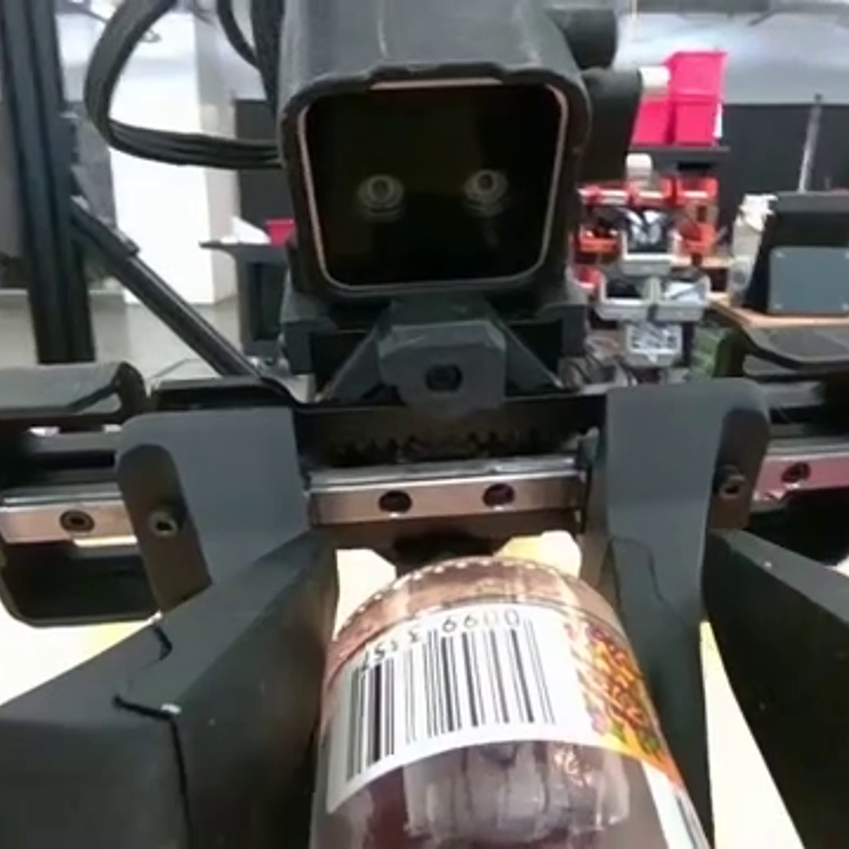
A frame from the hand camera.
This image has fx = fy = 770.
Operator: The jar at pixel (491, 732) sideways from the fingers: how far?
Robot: 0.6 cm to the left
